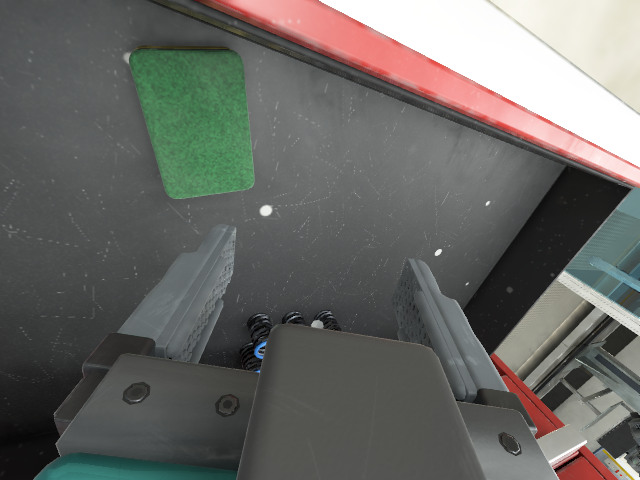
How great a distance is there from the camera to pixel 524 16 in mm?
1223

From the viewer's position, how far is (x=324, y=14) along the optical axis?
12.7 cm

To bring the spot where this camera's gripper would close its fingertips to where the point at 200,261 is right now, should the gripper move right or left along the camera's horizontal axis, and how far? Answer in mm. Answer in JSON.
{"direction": "left", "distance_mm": 45}

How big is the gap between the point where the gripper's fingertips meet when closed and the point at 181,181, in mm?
129

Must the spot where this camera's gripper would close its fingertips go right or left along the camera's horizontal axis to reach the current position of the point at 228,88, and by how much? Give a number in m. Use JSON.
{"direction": "left", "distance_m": 0.059}

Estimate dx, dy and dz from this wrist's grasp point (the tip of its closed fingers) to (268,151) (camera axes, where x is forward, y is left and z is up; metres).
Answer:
(0.107, 0.044, 0.090)

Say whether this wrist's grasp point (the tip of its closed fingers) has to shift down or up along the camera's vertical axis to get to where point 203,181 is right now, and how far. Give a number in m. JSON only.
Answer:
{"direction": "up", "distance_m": 0.056}

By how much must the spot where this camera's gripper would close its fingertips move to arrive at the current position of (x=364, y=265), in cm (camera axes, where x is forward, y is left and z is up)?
(23.8, -5.8, -2.0)

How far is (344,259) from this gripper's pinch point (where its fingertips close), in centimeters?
22.0

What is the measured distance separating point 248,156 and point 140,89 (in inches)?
2.98

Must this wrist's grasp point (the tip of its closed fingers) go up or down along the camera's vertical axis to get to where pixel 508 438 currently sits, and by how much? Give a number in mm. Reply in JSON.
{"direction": "down", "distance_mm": 30}

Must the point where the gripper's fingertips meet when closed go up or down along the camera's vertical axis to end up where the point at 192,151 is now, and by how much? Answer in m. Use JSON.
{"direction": "up", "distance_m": 0.074}

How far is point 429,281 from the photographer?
0.14m

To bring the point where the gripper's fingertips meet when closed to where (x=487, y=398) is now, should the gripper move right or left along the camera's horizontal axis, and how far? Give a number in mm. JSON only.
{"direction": "right", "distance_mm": 48}

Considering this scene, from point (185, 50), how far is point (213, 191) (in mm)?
91

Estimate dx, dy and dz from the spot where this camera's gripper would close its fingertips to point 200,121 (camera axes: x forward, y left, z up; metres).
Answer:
(0.045, 0.079, 0.092)

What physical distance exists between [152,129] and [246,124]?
0.196 feet

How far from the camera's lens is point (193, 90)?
19.2 cm

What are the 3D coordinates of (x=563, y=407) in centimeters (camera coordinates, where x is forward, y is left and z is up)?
(528.4, -420.8, -289.5)

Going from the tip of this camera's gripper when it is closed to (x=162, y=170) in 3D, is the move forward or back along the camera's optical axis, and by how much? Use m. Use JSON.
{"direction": "forward", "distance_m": 0.053}
